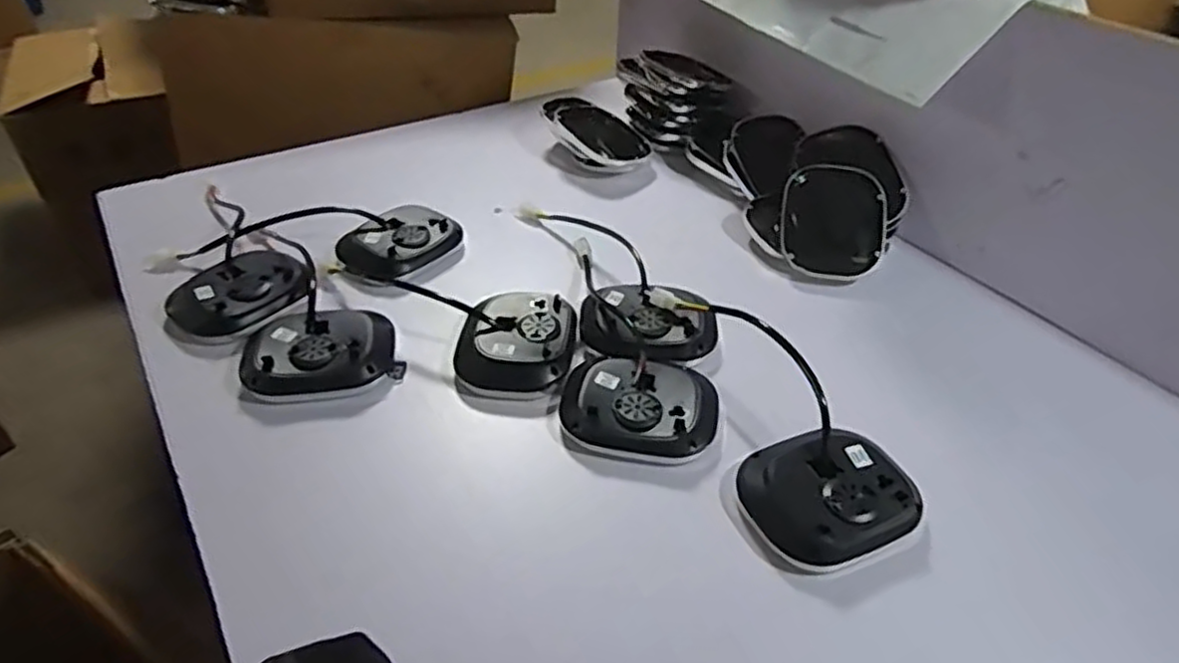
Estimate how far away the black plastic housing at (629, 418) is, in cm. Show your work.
Endpoints: (559, 403), (719, 422)
Real span ≈ 14.9 cm
Span in pixels = √((719 - 559)² + (422 - 403)²) = 161 px
Focal length ≈ 720 px
Depth = focal length × real span / span in pixels = 720 × 14.9 / 161 = 66.6 cm
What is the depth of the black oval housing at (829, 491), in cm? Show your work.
Endpoints: (756, 531), (892, 459)
Real span ≈ 12.6 cm
Span in pixels = √((892 - 756)² + (531 - 459)²) = 154 px
Depth = focal length × real span / span in pixels = 720 × 12.6 / 154 = 58.9 cm
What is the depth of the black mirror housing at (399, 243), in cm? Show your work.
Endpoints: (345, 269), (450, 217)
Real span ≈ 13.9 cm
Span in pixels = √((450 - 345)² + (269 - 217)²) = 117 px
Depth = focal length × real span / span in pixels = 720 × 13.9 / 117 = 85.5 cm
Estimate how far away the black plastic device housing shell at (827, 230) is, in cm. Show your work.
Endpoints: (833, 164), (833, 281)
Real span ≈ 13.8 cm
Span in pixels = 281 - 164 = 117 px
Depth = focal length × real span / span in pixels = 720 × 13.8 / 117 = 84.9 cm
